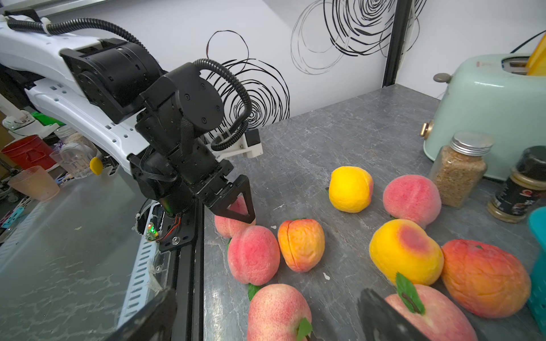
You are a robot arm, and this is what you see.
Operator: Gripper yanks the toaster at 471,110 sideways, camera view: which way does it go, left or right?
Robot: left
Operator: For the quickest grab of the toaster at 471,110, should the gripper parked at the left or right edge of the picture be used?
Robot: right
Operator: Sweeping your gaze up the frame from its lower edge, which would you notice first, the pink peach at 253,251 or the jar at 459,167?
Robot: the pink peach
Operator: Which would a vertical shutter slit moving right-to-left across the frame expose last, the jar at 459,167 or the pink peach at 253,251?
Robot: the pink peach
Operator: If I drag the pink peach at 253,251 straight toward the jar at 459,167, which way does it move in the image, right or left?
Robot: right
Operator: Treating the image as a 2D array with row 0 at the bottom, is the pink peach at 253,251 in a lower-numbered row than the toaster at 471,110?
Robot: yes
